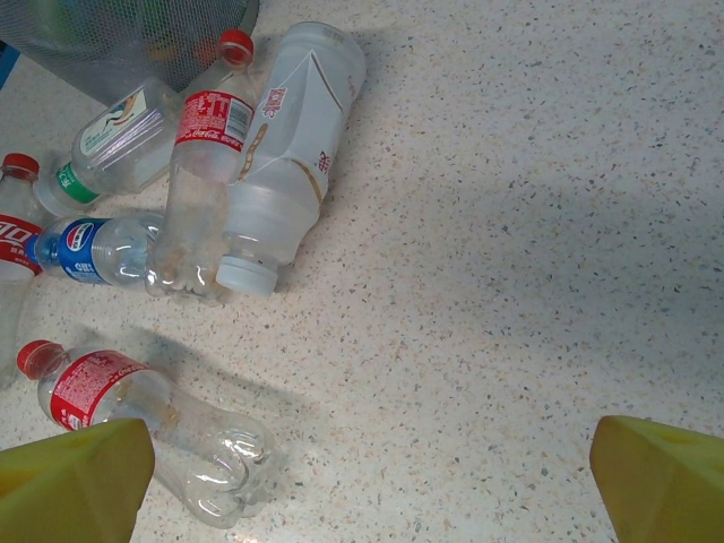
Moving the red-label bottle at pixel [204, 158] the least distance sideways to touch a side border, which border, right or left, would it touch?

Left.

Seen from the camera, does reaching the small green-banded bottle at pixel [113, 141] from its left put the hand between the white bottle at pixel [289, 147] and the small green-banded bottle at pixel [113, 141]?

No.

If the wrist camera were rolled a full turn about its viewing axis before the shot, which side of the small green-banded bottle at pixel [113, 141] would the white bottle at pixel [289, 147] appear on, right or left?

Right.

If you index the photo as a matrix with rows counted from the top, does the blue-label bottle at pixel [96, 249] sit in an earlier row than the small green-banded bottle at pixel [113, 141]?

No.

